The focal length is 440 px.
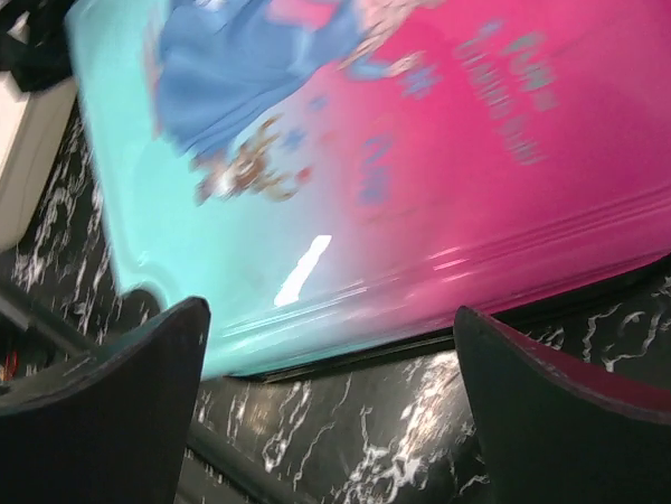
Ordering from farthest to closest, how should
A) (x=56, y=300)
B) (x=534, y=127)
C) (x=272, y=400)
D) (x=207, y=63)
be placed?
(x=56, y=300) → (x=272, y=400) → (x=207, y=63) → (x=534, y=127)

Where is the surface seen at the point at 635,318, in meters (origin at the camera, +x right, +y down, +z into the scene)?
(0.269, 0.060, 0.388)

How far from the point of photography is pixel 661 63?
7.89 inches

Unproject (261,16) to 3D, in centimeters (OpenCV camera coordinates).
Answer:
(-4.8, -15.1, 28.2)

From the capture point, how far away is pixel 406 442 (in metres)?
0.444

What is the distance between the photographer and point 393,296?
0.781ft

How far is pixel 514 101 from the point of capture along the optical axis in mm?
222

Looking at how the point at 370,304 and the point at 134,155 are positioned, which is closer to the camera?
the point at 370,304

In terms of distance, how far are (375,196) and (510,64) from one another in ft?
0.314

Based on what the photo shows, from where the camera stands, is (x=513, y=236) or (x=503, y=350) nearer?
(x=503, y=350)

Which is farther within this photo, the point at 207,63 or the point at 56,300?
the point at 56,300

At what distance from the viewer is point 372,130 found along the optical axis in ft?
0.807

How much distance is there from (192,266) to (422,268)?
0.149 meters

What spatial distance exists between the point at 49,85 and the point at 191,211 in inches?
8.83

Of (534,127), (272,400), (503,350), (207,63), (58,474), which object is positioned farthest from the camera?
(272,400)

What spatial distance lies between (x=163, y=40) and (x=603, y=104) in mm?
280

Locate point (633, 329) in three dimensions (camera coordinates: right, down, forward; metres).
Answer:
(0.267, 0.070, 0.388)

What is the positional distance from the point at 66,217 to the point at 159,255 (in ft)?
1.477

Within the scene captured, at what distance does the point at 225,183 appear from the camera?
0.919 ft

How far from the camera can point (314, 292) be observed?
0.252 m

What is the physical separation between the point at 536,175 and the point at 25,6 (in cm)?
41.2

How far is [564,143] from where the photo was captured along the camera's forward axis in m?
0.212

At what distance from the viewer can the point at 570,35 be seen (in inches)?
8.46
